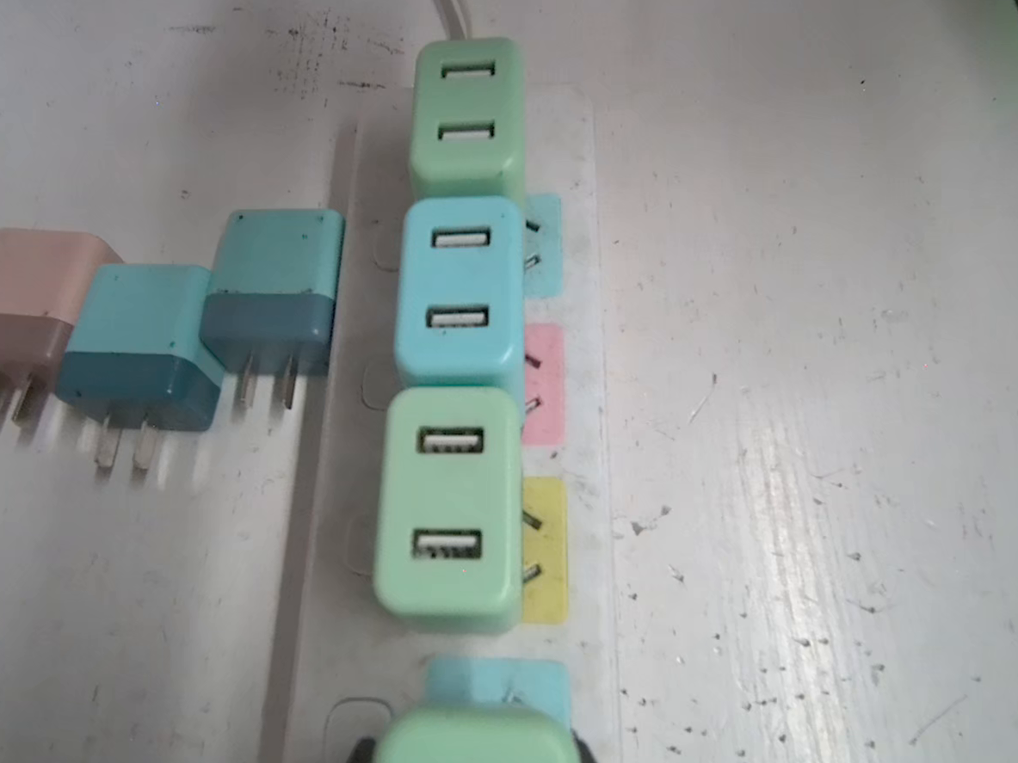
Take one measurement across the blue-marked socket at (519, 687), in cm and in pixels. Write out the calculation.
Real span ≈ 3.4 cm
Endpoints: (427, 670), (570, 697)
Span in pixels = √((570 - 427)² + (697 - 670)²) = 146 px
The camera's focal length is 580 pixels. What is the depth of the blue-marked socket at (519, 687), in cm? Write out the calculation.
Depth = focal length · real span / span in pixels = 580 · 3.4 / 146 = 13.5 cm
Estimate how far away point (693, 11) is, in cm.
23.7
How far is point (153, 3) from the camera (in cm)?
26.1
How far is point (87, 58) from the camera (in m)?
0.253
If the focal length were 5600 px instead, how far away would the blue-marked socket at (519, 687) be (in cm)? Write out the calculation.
Depth = focal length · real span / span in pixels = 5600 · 3.4 / 146 = 130.4 cm
